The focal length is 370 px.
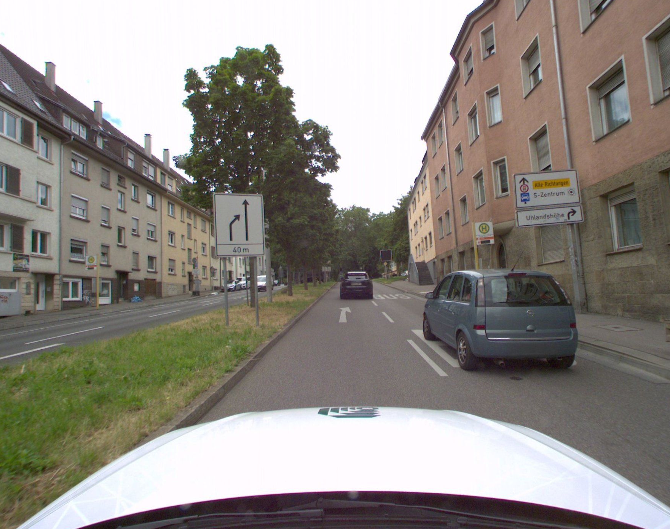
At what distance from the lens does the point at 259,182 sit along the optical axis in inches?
518

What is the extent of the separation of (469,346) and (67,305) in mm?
26949

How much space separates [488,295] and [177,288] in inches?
1555

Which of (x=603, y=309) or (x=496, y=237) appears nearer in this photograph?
(x=603, y=309)

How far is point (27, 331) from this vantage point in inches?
546

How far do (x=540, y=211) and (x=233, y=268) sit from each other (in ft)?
188

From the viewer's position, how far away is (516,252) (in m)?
14.6

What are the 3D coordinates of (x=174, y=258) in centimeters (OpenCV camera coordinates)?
(-1690, -57, 3947)

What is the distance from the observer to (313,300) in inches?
759

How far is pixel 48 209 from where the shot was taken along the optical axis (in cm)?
2330

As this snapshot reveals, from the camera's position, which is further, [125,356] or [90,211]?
[90,211]

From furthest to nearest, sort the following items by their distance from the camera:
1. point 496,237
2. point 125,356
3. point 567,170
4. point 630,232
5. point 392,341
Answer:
point 496,237, point 567,170, point 630,232, point 392,341, point 125,356

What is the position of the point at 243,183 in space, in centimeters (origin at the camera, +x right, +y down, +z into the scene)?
(-320, -279, 1303)

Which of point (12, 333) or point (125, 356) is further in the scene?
point (12, 333)

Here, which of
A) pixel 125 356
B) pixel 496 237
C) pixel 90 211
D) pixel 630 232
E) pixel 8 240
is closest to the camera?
pixel 125 356

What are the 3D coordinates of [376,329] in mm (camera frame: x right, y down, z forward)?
(1135, 1722, 9945)

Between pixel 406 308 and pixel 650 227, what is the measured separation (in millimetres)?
9138

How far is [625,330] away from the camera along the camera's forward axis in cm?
738

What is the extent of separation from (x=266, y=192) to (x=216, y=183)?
1971 mm

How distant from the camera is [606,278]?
9.55 m

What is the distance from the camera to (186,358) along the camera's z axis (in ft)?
18.0

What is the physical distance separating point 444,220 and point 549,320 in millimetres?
21006

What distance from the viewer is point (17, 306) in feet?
67.3
